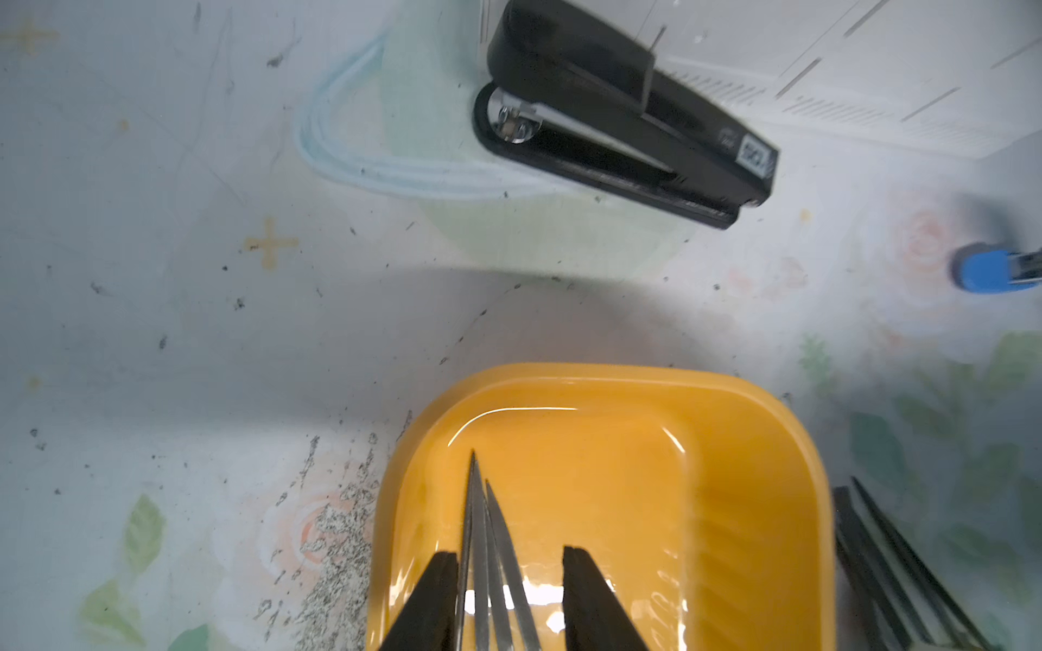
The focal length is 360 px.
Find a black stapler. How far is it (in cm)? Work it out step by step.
Position in the image: (580, 112)
Edges: (487, 63), (776, 159)
Apparent size = sqrt((776 - 487)**2 + (159 - 63)**2) = 305 px
True size ~ 14.2 cm
Depth = focal length * true size / apparent size = 360 * 14.2 / 305 = 16.8 cm
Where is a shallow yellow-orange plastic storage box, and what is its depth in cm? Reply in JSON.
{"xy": [664, 468], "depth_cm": 19.2}
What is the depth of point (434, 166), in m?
0.188
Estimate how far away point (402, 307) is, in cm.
18.2
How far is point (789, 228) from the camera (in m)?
0.215
